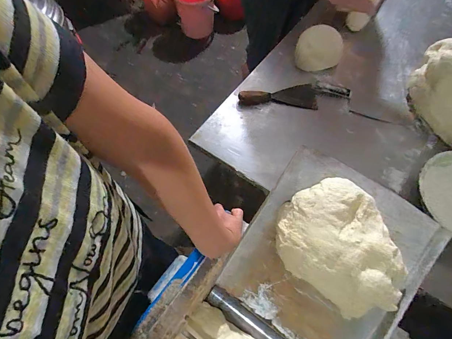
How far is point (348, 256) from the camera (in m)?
0.45
